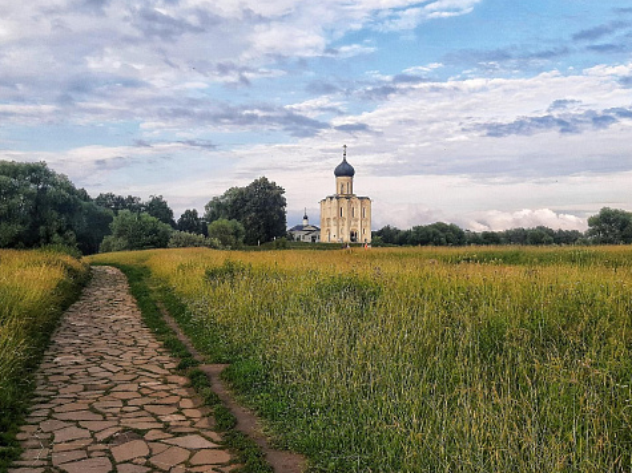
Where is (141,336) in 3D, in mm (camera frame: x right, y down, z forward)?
(-3169, 1830, 9700)

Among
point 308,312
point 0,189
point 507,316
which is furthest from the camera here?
point 0,189

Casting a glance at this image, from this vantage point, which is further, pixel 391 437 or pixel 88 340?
pixel 88 340

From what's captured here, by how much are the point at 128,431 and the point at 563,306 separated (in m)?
5.38

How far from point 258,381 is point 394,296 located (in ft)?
9.51

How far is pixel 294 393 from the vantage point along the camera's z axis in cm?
564

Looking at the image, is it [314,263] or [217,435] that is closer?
[217,435]

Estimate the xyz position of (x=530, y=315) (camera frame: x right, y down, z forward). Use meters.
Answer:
(2.72, 1.01, 6.81)

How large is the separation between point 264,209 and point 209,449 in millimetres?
64907

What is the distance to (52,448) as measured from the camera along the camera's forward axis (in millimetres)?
4647

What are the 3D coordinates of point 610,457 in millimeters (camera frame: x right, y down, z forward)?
(2015, 1519, 3680)

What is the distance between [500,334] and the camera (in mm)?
6383

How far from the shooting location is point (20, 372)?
21.9 ft

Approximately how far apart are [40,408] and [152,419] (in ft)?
4.29

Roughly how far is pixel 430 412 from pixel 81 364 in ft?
17.1

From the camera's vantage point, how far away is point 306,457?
4434mm

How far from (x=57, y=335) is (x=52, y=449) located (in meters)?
5.48

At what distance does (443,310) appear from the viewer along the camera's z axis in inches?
288

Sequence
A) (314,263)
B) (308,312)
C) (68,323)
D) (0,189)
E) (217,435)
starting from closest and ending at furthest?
(217,435) < (308,312) < (68,323) < (314,263) < (0,189)

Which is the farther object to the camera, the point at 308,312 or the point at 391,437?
the point at 308,312

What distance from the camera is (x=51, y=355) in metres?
8.03

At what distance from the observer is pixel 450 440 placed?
4123mm

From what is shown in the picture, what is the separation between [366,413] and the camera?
4.78 meters
